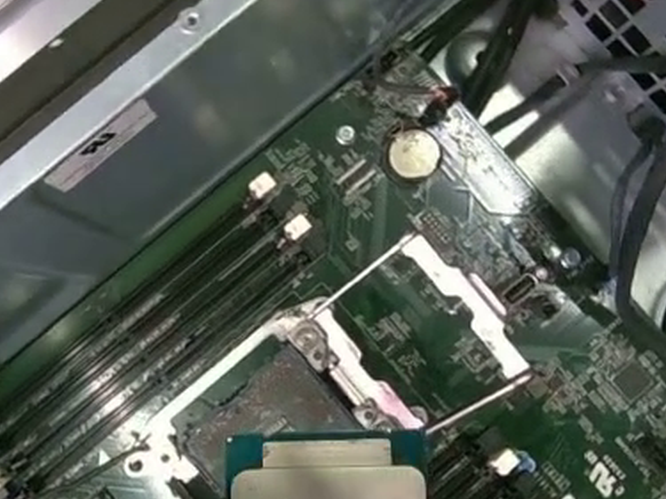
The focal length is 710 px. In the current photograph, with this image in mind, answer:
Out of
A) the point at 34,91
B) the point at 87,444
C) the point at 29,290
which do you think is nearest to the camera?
the point at 34,91

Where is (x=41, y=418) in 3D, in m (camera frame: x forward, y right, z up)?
(0.264, -0.112, -0.065)

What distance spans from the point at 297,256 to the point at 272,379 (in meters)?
0.048

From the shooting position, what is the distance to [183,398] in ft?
0.880

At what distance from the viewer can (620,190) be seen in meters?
0.298

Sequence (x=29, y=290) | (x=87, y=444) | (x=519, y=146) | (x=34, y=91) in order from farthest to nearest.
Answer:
(x=519, y=146)
(x=87, y=444)
(x=29, y=290)
(x=34, y=91)

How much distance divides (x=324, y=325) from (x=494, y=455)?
0.258 feet

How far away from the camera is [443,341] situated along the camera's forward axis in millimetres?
278

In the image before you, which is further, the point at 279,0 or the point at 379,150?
the point at 379,150

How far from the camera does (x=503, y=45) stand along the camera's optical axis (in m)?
0.297

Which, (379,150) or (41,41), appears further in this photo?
(41,41)

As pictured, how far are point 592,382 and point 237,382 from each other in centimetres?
13.8

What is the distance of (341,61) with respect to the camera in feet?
0.858

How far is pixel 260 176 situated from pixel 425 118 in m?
0.072

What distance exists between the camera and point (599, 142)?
0.303 meters

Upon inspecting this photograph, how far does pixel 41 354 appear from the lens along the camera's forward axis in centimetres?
26.7

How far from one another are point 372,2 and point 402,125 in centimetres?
6.0

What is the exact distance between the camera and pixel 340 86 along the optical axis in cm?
28.3

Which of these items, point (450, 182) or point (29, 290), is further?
point (450, 182)

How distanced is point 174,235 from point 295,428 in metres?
0.088

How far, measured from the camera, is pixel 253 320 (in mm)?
273

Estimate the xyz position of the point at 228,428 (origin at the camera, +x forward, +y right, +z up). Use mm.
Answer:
(266, -40, -68)

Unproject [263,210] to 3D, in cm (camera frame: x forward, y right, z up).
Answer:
(26.9, -2.7, 1.5)
